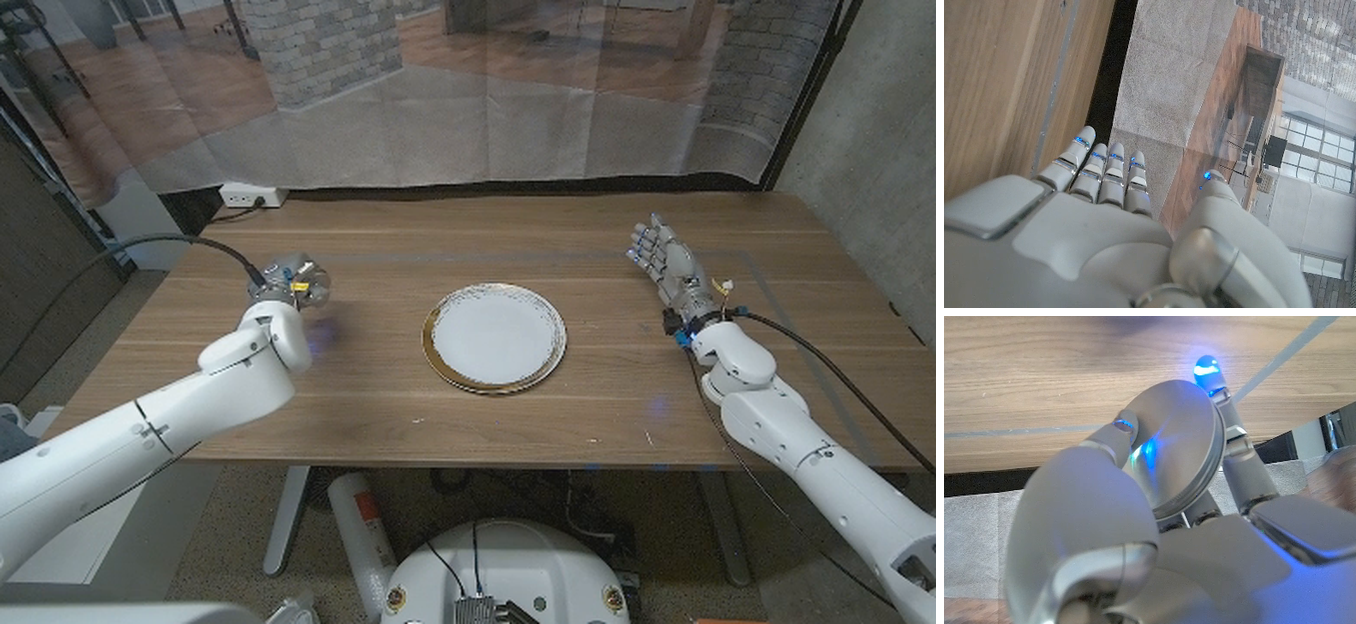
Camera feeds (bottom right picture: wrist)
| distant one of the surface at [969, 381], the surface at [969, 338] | the surface at [969, 381] |
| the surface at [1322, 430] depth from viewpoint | 73.8 in |
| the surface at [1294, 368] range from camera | 10.3 in |
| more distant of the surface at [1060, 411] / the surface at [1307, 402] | the surface at [1307, 402] |
